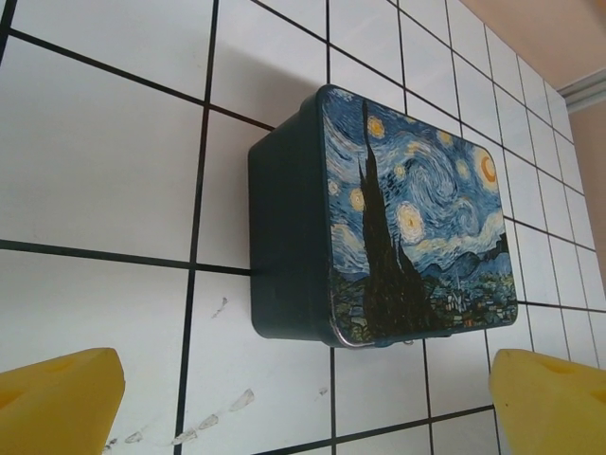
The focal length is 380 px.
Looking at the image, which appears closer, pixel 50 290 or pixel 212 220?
pixel 50 290

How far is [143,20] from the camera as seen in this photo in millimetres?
216

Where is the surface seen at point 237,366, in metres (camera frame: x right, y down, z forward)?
(-0.035, 0.075, 0.206)

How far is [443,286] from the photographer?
0.210 m

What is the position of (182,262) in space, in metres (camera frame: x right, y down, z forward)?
(-0.064, 0.017, 0.200)

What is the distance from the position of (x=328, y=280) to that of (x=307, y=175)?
0.172 ft

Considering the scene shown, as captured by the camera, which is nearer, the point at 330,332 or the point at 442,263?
the point at 330,332

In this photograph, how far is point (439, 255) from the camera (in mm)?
214

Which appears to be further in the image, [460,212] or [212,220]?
[460,212]

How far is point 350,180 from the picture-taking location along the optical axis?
18.2cm

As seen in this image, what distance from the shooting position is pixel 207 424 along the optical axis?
0.190 metres

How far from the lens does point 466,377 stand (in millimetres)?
331

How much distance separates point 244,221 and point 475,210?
0.502 feet

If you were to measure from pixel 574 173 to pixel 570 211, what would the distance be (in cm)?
10.0

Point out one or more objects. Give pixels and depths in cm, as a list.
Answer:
- swirl-painted box [416,217]: 20.8 cm

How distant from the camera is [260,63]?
0.264 m

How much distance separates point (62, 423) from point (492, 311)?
9.32 inches

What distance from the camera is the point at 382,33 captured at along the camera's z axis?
1.207 feet
